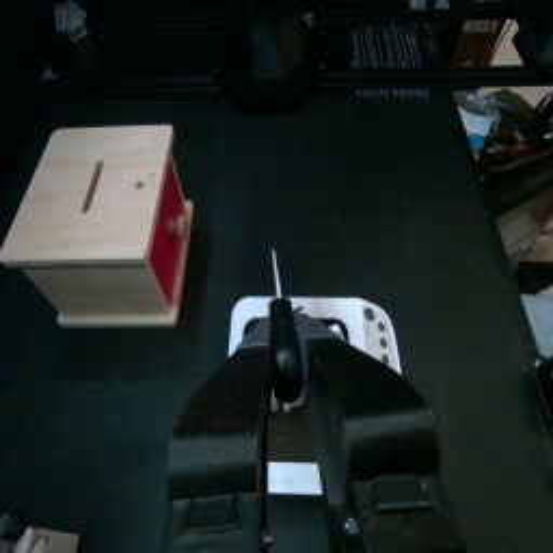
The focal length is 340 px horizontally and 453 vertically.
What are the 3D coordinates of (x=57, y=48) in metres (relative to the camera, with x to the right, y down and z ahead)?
(-0.450, -0.355, 0.686)

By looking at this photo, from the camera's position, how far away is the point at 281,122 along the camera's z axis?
1.858 ft

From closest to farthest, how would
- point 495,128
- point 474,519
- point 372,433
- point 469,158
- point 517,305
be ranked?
point 372,433 → point 474,519 → point 517,305 → point 469,158 → point 495,128

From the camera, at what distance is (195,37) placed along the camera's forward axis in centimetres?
70.1

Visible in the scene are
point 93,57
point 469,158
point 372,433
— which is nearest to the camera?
point 372,433

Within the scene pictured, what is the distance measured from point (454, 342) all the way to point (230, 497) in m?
0.386

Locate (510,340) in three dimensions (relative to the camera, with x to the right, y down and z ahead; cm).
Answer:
(27.2, 5.3, 39.0)

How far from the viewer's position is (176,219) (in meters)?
0.419

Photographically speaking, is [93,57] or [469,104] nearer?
[93,57]

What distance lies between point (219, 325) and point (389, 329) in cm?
19.6

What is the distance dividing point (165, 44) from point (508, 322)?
0.713 m

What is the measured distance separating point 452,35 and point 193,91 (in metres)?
0.584

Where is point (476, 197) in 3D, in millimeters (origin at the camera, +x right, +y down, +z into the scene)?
(288, -89, 486)

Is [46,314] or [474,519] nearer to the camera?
[474,519]

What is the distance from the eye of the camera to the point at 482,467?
333 mm

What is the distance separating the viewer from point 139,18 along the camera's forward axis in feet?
2.390

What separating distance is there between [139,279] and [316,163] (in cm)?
29.8

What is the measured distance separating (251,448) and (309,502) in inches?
11.34

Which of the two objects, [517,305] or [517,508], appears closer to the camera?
[517,508]

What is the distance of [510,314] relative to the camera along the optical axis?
15.93 inches

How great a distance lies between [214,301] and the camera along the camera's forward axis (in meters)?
0.421

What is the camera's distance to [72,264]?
1.063ft

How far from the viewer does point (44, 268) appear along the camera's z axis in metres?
0.335
